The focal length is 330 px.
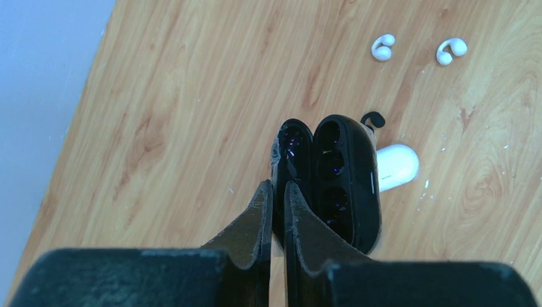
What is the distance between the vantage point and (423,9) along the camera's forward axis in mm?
334

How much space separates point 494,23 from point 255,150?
0.28 meters

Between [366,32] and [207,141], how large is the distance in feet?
0.75

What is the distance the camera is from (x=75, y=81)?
0.49 metres

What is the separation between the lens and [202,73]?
427 mm

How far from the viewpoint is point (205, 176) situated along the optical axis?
41.5 centimetres

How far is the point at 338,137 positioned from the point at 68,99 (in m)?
0.49

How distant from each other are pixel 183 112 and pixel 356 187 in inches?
13.52

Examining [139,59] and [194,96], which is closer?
[194,96]

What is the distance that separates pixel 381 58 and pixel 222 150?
213 millimetres

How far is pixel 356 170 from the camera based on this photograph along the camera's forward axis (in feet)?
0.44

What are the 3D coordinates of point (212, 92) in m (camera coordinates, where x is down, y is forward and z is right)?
(-0.078, 0.419, -0.074)

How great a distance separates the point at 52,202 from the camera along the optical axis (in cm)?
51.0

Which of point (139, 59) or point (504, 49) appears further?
point (139, 59)

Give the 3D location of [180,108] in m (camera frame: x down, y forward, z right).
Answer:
(-0.060, 0.435, -0.119)

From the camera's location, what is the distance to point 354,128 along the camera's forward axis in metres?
0.14

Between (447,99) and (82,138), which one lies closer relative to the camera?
(447,99)

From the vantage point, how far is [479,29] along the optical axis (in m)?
0.31

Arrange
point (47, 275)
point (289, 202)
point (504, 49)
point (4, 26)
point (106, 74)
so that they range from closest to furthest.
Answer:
point (47, 275), point (289, 202), point (504, 49), point (4, 26), point (106, 74)

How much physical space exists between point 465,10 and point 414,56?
2.54 inches

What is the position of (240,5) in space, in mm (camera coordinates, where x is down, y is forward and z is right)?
(-188, 413, -38)

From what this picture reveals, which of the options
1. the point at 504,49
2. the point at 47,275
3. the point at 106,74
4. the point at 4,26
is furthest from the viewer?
the point at 106,74

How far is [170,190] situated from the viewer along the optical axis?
17.02 inches
